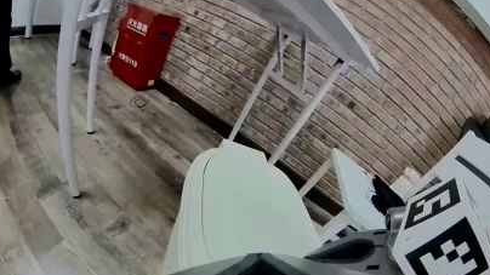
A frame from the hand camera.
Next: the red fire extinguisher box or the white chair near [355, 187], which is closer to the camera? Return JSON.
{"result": "white chair"}

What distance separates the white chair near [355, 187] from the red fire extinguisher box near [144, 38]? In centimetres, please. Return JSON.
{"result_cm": 134.3}

